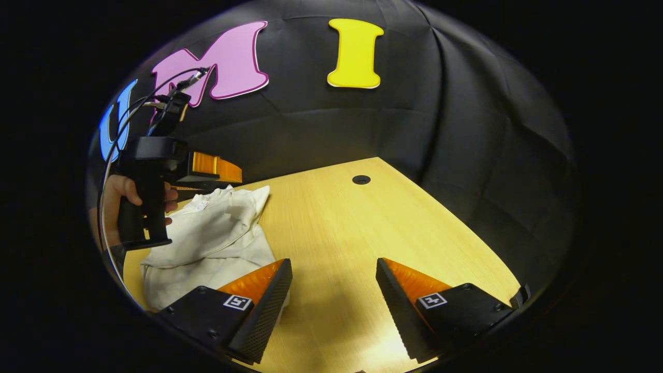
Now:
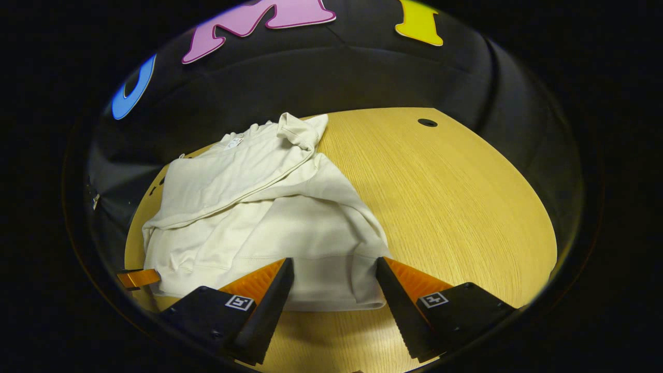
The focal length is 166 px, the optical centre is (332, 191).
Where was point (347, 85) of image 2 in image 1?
[288, 152]
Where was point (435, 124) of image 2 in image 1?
[368, 180]
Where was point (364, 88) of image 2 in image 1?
[303, 152]
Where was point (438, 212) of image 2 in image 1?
[336, 272]
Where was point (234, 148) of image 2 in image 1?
[202, 212]
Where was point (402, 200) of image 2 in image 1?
[308, 263]
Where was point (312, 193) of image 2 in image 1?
[246, 257]
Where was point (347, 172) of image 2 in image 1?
[274, 240]
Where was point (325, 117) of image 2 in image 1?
[267, 189]
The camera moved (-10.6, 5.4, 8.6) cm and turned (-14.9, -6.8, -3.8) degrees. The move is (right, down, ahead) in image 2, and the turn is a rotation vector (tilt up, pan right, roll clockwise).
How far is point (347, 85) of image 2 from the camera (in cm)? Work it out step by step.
Same point in image 1: (288, 152)
Lens distortion: too large to triangulate
Estimated depth ≈ 35.2 cm
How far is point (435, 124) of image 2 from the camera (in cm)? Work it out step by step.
Same point in image 1: (368, 180)
Lens distortion: too large to triangulate
Estimated depth ≈ 33.6 cm
